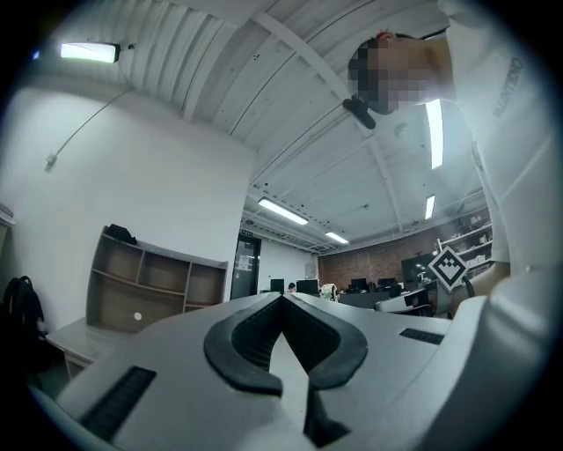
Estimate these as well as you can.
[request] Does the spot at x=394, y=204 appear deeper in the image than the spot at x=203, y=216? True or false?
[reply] true
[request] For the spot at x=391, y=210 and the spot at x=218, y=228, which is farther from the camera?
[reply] It would be the spot at x=391, y=210.
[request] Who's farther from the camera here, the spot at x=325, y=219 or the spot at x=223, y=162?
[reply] Probably the spot at x=325, y=219.
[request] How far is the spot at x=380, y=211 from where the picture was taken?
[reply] 293 centimetres from the camera.
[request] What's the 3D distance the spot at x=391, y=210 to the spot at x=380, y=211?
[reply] ~33 centimetres
